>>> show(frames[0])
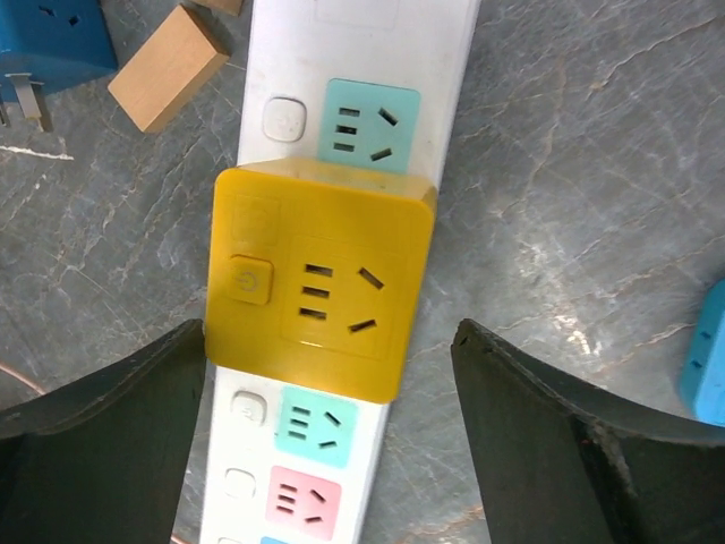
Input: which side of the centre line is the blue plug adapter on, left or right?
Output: left
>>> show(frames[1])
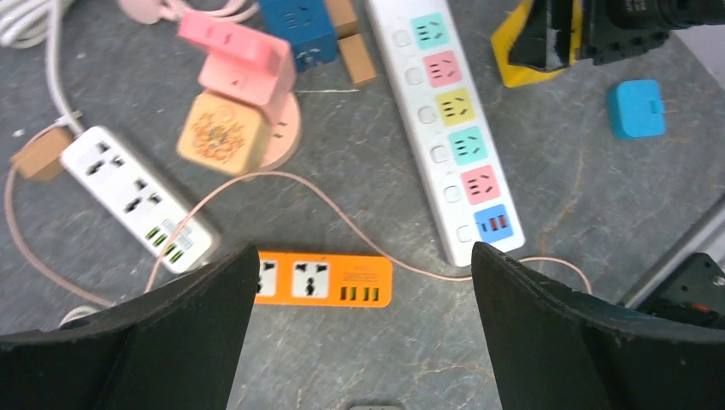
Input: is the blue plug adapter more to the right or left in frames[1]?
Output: right
